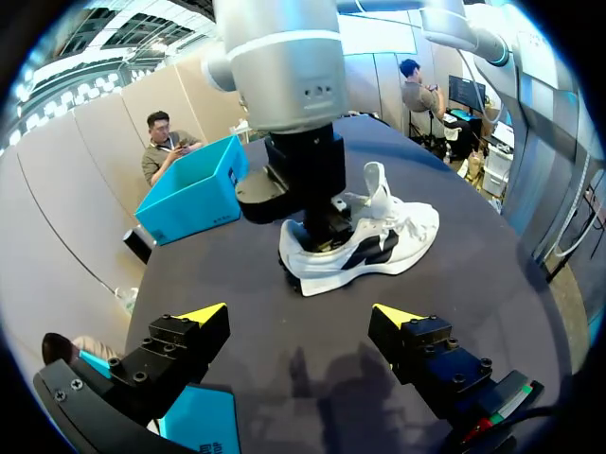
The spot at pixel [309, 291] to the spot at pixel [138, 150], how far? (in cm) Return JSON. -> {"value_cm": 252.8}
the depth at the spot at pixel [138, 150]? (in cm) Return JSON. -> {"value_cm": 161.2}
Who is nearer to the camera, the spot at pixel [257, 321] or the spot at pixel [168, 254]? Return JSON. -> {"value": "spot at pixel [257, 321]"}
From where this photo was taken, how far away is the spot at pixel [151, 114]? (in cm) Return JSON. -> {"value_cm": 109.4}
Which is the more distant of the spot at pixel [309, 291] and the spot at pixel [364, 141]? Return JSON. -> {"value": "spot at pixel [364, 141]"}
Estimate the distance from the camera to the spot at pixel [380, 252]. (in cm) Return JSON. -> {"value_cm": 28.0}
